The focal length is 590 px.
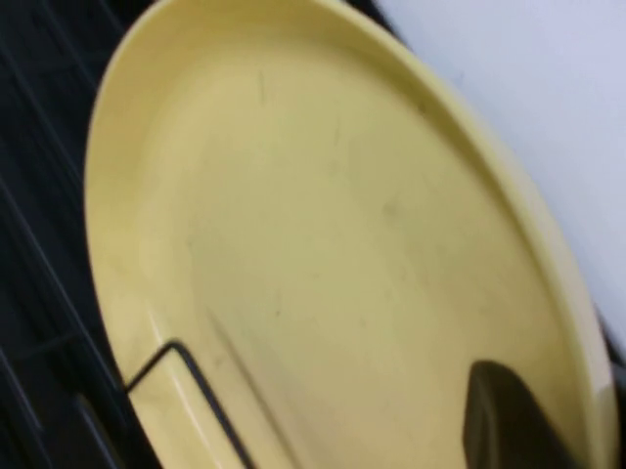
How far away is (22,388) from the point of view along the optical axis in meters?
0.25

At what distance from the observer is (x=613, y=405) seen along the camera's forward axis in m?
0.10

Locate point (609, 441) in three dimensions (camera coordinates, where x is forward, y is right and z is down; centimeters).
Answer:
(10.1, 5.2, 3.4)

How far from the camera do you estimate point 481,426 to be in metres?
0.10

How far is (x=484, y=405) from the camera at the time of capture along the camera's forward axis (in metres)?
0.10

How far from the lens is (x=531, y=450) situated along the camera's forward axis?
0.269 feet

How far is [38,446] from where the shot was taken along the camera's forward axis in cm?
24.7

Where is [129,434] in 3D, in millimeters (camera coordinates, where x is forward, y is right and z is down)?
(262, -77, 85)

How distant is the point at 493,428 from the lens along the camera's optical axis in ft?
0.29

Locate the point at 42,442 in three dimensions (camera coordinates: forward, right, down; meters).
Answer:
(0.247, -0.109, 0.083)

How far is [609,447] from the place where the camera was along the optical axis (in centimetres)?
10.1

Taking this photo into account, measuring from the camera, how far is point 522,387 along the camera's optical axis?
101mm
